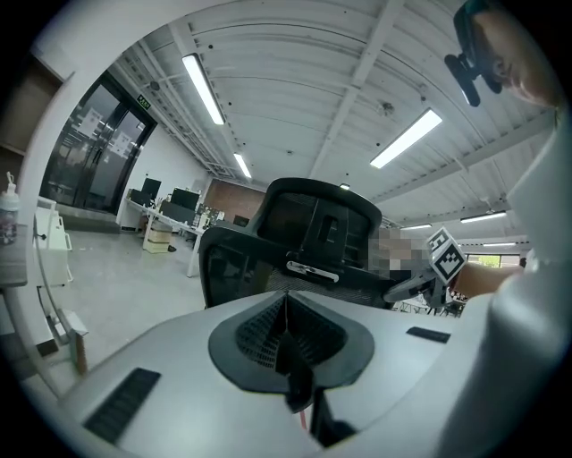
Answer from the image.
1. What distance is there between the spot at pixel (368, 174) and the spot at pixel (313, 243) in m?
It's about 3.21 m.
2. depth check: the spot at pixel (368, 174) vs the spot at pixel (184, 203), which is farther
My answer is the spot at pixel (368, 174).
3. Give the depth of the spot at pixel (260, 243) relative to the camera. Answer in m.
0.24 m.
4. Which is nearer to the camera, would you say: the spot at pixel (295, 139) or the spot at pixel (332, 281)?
The spot at pixel (332, 281) is the nearer one.
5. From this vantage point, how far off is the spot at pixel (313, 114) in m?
1.64 m from the camera.
